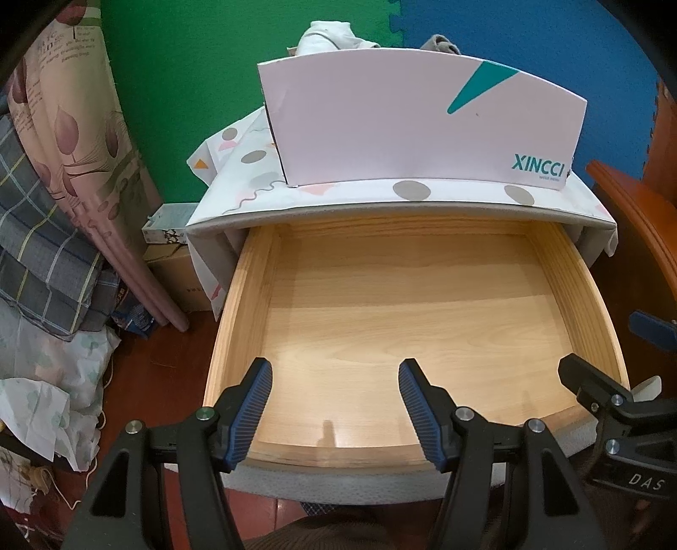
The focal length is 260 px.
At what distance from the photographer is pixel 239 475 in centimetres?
11.6

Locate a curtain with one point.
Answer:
(50, 190)

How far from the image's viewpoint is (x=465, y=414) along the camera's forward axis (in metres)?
0.071

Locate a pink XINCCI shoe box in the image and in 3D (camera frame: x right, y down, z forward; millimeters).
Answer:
[418,126], at (67, -130, 169)

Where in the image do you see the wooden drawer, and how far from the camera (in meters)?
(243, 296), 0.250 meters

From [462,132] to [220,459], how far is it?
9.91 inches

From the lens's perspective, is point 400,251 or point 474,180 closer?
point 474,180

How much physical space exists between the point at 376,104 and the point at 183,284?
64.8 centimetres

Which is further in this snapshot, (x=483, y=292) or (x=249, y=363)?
(x=483, y=292)

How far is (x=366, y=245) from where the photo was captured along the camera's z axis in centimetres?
36.2

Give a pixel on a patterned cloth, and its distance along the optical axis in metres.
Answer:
[237,169], 0.264 metres

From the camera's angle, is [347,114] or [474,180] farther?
[474,180]

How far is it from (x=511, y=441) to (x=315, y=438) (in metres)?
0.206

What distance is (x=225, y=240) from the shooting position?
0.260 m

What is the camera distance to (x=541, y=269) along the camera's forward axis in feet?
0.988

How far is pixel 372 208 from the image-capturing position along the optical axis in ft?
0.647

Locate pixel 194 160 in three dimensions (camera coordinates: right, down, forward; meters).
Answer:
(-0.295, -0.273, 0.439)

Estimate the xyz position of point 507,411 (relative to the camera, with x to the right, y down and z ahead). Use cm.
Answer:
(18.3, 12.8, 20.9)

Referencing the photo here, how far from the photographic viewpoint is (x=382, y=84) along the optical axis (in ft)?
0.469

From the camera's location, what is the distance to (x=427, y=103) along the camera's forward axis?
0.151 meters

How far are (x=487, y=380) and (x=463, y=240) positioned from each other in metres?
0.208
